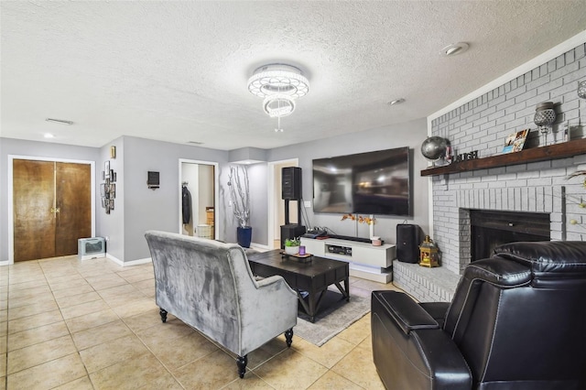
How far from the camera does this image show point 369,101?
10.2 feet

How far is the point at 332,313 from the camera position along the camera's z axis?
2814 mm

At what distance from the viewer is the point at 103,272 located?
174 inches

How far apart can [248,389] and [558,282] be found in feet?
5.75

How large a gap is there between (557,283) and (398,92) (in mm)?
2299

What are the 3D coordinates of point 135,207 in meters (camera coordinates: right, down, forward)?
(-2.82, 0.22, 4.84)

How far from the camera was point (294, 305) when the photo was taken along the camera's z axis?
2.19m

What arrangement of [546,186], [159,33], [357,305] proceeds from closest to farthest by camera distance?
[159,33], [546,186], [357,305]

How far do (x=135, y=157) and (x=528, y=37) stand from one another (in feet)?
17.6

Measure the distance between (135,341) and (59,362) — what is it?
492 millimetres

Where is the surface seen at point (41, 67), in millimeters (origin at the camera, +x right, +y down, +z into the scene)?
(-2047, -1040, 2197)

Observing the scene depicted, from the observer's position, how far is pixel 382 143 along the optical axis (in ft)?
14.1

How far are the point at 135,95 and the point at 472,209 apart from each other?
152 inches

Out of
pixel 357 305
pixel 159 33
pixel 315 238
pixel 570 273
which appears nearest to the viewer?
pixel 570 273

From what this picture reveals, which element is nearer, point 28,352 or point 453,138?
point 28,352

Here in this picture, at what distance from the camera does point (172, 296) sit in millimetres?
2459

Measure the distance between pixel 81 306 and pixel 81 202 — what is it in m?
3.59

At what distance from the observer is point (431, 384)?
1.12 m

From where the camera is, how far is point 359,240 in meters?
4.44

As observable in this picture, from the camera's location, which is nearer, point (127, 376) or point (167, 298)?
point (127, 376)

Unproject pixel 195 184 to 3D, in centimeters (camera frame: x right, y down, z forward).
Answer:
(-256, -28, 709)

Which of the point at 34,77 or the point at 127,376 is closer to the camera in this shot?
the point at 127,376

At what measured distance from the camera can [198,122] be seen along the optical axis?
12.8 feet
